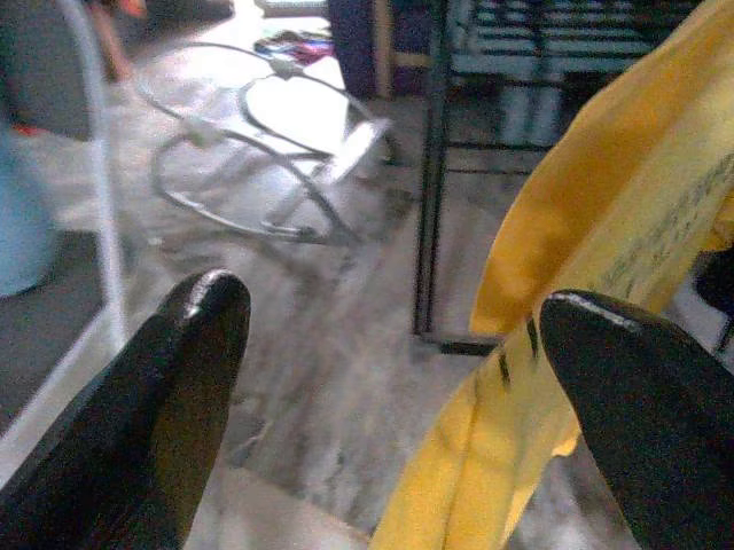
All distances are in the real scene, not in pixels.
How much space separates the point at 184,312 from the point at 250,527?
2.423 feet

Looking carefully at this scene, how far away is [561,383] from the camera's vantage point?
0.10m

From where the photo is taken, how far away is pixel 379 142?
41.26 inches

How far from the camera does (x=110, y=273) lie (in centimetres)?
49.0

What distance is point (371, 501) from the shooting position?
2.354 feet

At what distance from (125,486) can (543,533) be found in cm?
77.3

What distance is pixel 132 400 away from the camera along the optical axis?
0.197 ft

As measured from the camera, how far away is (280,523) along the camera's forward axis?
0.70 meters

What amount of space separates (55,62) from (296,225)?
703mm

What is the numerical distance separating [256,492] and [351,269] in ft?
1.58

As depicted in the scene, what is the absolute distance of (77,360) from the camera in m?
0.48

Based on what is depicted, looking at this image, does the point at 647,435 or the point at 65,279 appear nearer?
the point at 647,435

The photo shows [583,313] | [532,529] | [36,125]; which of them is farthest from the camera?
[532,529]

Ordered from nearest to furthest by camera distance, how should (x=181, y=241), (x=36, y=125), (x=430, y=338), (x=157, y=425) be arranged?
(x=157, y=425)
(x=36, y=125)
(x=430, y=338)
(x=181, y=241)

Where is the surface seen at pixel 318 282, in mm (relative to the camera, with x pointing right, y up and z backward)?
(-109, -16, -1005)

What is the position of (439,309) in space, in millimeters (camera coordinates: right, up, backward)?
(146, -72, -962)

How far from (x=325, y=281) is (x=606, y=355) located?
3.075 feet

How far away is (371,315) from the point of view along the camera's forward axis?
0.94 metres

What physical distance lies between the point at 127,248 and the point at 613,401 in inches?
21.36

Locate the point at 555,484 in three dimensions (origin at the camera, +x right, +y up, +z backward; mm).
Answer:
(294, -329, -727)

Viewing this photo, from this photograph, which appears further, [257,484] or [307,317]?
[307,317]

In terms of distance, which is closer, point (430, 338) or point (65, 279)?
point (65, 279)

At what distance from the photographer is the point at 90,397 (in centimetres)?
6.1
